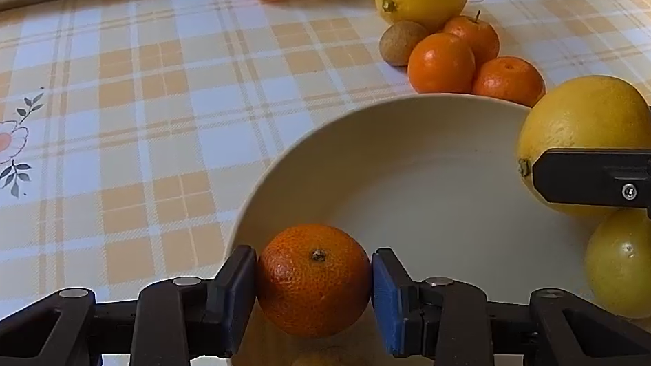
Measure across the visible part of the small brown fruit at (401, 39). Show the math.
True size ≈ 2.7 cm
Endpoints: (386, 62), (413, 22)
Size in the image = √((413 − 386)² + (62 − 22)²) = 48 px
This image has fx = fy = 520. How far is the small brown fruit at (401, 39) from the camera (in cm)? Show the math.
Depth = focal length × true size / size in the image = 520 × 2.7 / 48 = 29.2 cm
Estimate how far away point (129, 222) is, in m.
0.207
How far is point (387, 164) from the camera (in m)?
0.224
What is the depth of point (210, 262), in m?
0.197
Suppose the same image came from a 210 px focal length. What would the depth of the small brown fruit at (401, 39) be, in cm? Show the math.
Depth = focal length × true size / size in the image = 210 × 2.7 / 48 = 11.8 cm
